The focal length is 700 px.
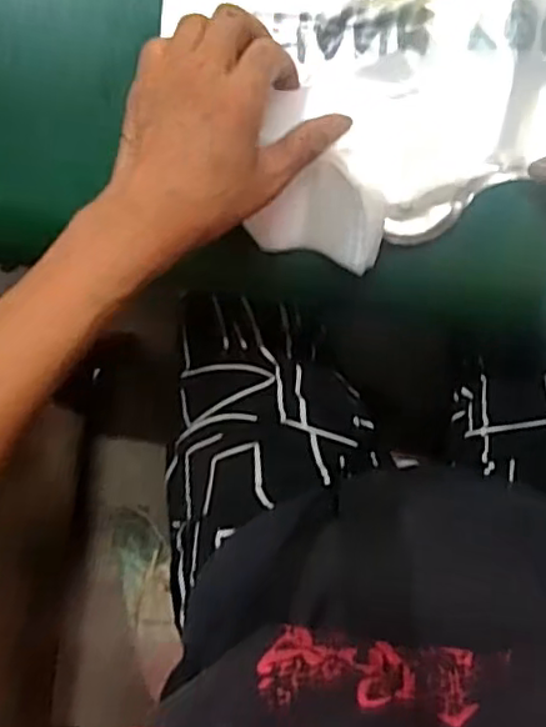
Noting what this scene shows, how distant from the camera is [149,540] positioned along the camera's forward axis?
2.250 ft

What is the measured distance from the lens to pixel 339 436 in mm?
570

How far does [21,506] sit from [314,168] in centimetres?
70.8

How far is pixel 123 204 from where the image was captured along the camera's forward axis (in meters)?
0.349

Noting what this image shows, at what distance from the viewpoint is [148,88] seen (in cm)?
35.9

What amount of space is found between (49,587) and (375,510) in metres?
0.721

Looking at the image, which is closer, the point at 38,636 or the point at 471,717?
the point at 471,717

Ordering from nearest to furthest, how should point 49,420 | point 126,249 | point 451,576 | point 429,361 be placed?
point 126,249
point 451,576
point 429,361
point 49,420

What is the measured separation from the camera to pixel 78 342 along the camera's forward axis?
0.344m

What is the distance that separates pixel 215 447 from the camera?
1.845ft

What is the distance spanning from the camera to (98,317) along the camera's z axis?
1.132 feet

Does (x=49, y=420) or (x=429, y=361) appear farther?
(x=49, y=420)

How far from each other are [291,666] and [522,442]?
0.275m

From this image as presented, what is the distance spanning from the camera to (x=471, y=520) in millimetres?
427

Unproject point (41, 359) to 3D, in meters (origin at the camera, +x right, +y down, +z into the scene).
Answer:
(-0.101, -0.006, 0.339)

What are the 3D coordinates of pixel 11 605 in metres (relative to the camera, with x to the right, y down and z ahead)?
(-0.302, 0.277, 0.970)

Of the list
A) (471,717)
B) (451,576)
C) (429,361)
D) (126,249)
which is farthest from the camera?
(429,361)

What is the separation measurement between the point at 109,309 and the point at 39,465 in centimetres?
66.7

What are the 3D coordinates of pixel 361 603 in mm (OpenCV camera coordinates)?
(48, 118, 379)

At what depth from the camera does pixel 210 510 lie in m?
0.548

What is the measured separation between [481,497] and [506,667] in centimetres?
17.1

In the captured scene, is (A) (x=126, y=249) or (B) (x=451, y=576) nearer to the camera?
(A) (x=126, y=249)

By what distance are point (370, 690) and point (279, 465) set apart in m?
0.271
